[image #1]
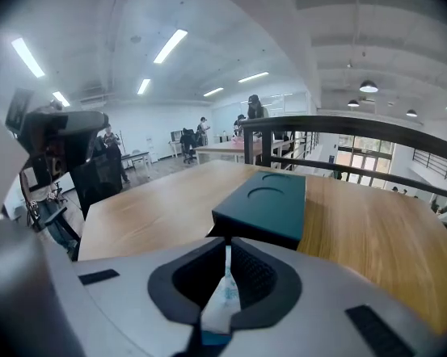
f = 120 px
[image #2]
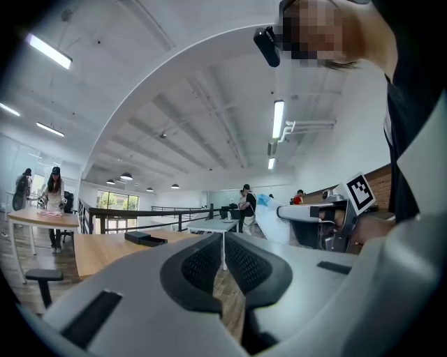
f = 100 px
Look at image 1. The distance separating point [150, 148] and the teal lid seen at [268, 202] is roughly 6.50 metres.
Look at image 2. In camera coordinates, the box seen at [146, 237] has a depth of 0.86 metres.
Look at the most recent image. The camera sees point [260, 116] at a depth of 2.81 metres.
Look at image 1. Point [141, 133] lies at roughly 4.99 metres from the camera.
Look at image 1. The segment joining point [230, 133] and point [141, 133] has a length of 4.65 metres.
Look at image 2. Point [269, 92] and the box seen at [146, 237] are 3.50 metres apart.
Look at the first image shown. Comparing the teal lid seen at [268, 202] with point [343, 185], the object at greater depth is point [343, 185].
